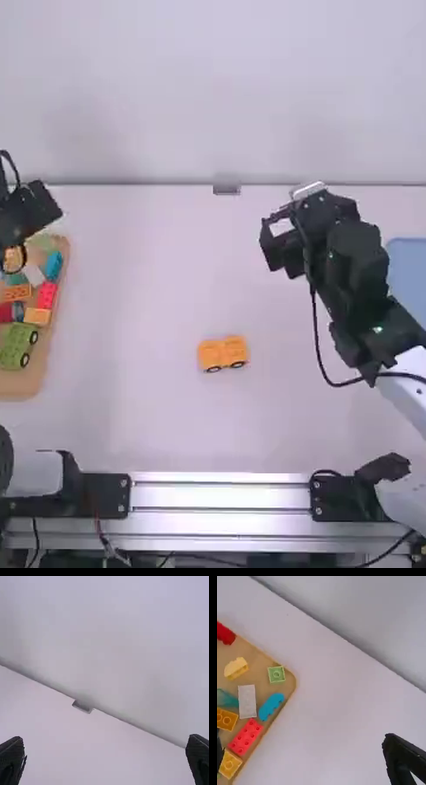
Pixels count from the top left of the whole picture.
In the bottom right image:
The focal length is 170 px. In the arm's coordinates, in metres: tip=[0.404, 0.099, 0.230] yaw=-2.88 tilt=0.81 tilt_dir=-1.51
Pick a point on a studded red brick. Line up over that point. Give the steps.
Studded red brick: at (246, 736)
Spot straight below the gripper: (276, 742)
Error right in the picture ≈ -0.057 m
Error up in the picture ≈ 0.010 m
Picture right, in the arm's axes = (cos(yaw), sin(yaw)) = (cos(-2.88), sin(-2.88)) = (-0.966, -0.259)
Picture up, in the arm's axes = (-sin(yaw), cos(yaw)) = (0.259, -0.966)
Move = error right * picture right + error up * picture up = -0.057 * (-0.966, -0.259) + 0.010 * (0.259, -0.966) = (0.058, 0.005) m
New position = tip + move = (0.404, 0.099) + (0.058, 0.005) = (0.462, 0.104) m
Length of the move = sqrt(0.058^2 + 0.005^2) = 0.058 m
Lined up already (within 0.02 m)? 0.058 >= 0.02, so no
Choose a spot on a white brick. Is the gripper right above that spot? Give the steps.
White brick: at (247, 701)
Spot straight below the gripper: (276, 742)
Error right in the picture ≈ -0.061 m
Error up in the picture ≈ 0.074 m
Picture right, in the arm's axes = (cos(yaw), sin(yaw)) = (cos(-2.88), sin(-2.88)) = (-0.966, -0.259)
Picture up, in the arm's axes = (-sin(yaw), cos(yaw)) = (0.259, -0.966)
Move = error right * picture right + error up * picture up = -0.061 * (-0.966, -0.259) + 0.074 * (0.259, -0.966) = (0.078, -0.056) m
New position = tip + move = (0.404, 0.099) + (0.078, -0.056) = (0.482, 0.043) m
Length of the move = sqrt(0.078^2 + (-0.056)^2) = 0.096 m
Lined up (within 0.02 m)? 0.096 >= 0.02, so no
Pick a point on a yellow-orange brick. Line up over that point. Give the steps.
Yellow-orange brick: at (229, 764)
Spot straight below the gripper: (276, 742)
Error right in the picture ≈ -0.080 m
Error up in the picture ≈ -0.037 m
Picture right, in the arm's axes = (cos(yaw), sin(yaw)) = (cos(-2.88), sin(-2.88)) = (-0.966, -0.259)
Picture up, in the arm's axes = (-sin(yaw), cos(yaw)) = (0.259, -0.966)
Move = error right * picture right + error up * picture up = -0.080 * (-0.966, -0.259) + (-0.037) * (0.259, -0.966) = (0.068, 0.056) m
New position = tip + move = (0.404, 0.099) + (0.068, 0.056) = (0.472, 0.155) m
Length of the move = sqrt(0.068^2 + 0.056^2) = 0.088 m
Lined up already (within 0.02 m)? 0.088 >= 0.02, so no
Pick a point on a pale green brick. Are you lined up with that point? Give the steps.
Pale green brick: at (276, 675)
Spot straight below the gripper: (276, 742)
Error right in the picture ≈ -0.009 m
Error up in the picture ≈ 0.131 m
Picture right, in the arm's axes = (cos(yaw), sin(yaw)) = (cos(-2.88), sin(-2.88)) = (-0.966, -0.259)
Picture up, in the arm's axes = (-sin(yaw), cos(yaw)) = (0.259, -0.966)
Move = error right * picture right + error up * picture up = -0.009 * (-0.966, -0.259) + 0.131 * (0.259, -0.966) = (0.043, -0.124) m
New position = tip + move = (0.404, 0.099) + (0.043, -0.124) = (0.447, -0.025) m
Length of the move = sqrt(0.043^2 + (-0.124)^2) = 0.131 m
Lined up (within 0.02 m)? 0.131 >= 0.02, so no
